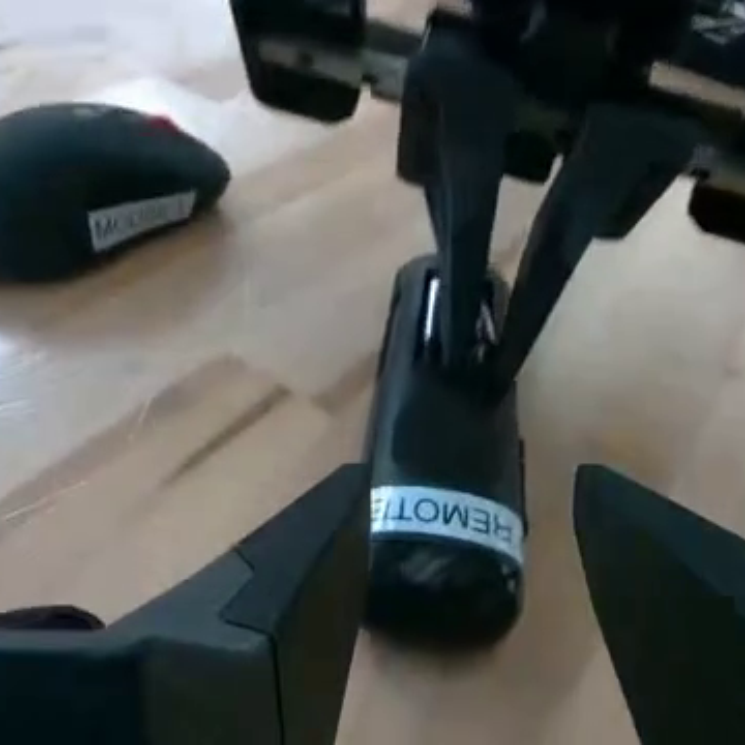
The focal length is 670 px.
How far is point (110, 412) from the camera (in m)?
0.183
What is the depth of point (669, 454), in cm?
21.0
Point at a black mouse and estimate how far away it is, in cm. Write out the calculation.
Pixel: (75, 176)
Edges: (29, 108), (103, 261)
Size in the image = √((103 - 29)² + (261 - 108)²) = 170 px
Physical size ≈ 5.4 cm
Depth = focal length · physical size / size in the image = 670 · 5.4 / 170 = 21.3 cm
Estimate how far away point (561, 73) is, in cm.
18.2
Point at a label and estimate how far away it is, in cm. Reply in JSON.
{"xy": [121, 220], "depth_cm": 22.2}
